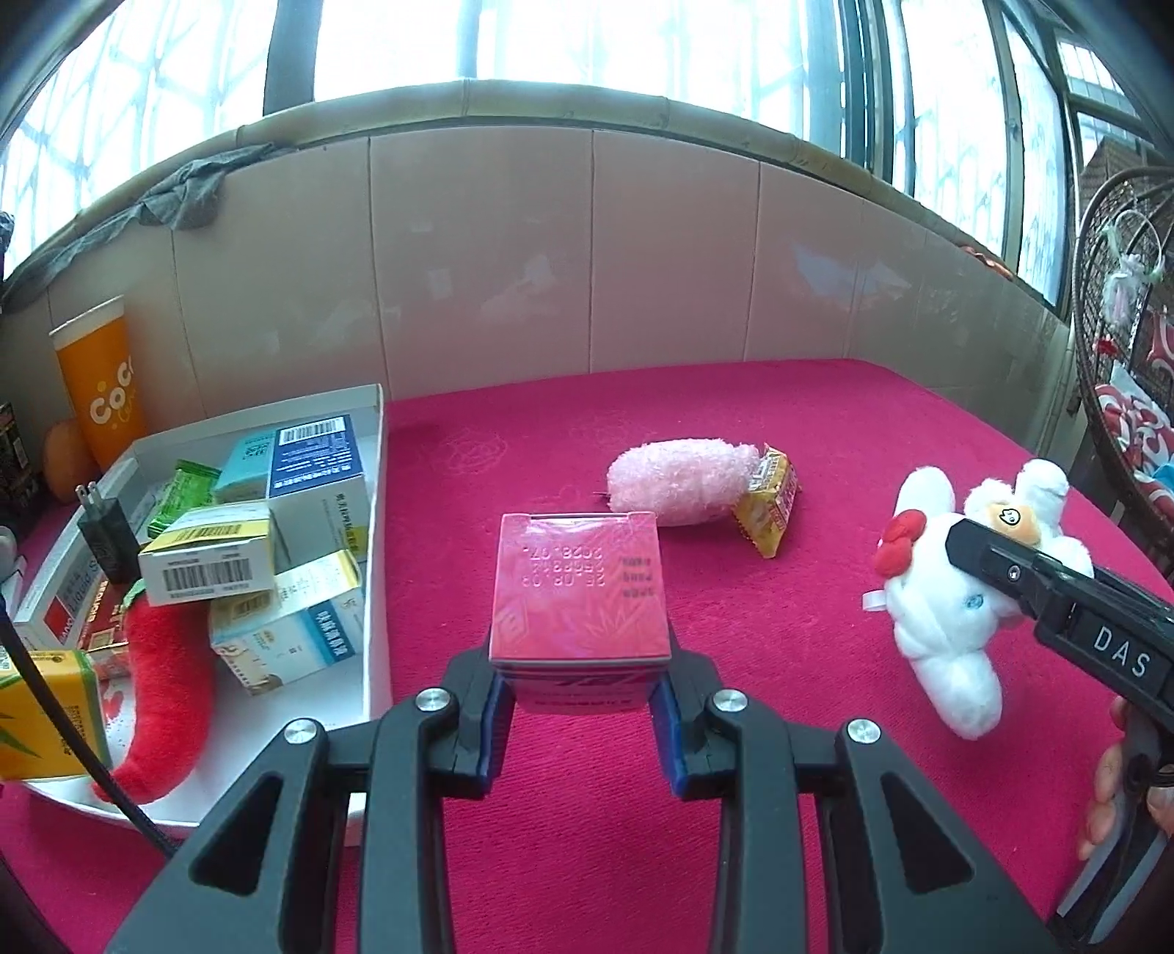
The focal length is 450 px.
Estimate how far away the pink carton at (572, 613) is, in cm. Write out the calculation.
True size ≈ 3.2 cm
Opposite edges: (492, 614), (667, 612)
Apparent size = √((667 - 492)² + (614 - 612)²) = 175 px
Depth = focal length × true size / apparent size = 450 × 3.2 / 175 = 8.2 cm
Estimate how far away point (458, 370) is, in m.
0.398
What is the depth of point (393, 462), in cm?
30.0
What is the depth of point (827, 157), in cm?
41.7
